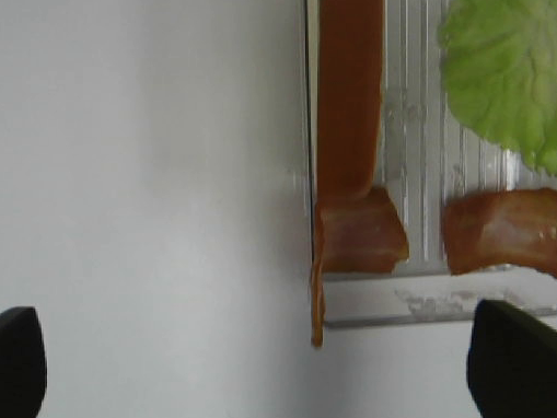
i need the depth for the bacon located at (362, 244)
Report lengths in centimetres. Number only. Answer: 31
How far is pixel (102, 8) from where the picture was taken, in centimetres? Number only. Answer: 28
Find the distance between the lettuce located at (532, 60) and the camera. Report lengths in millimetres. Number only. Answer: 277
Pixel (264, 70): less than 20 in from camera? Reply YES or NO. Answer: YES
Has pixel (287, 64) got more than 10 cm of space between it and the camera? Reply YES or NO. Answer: YES
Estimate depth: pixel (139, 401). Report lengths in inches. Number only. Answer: 13
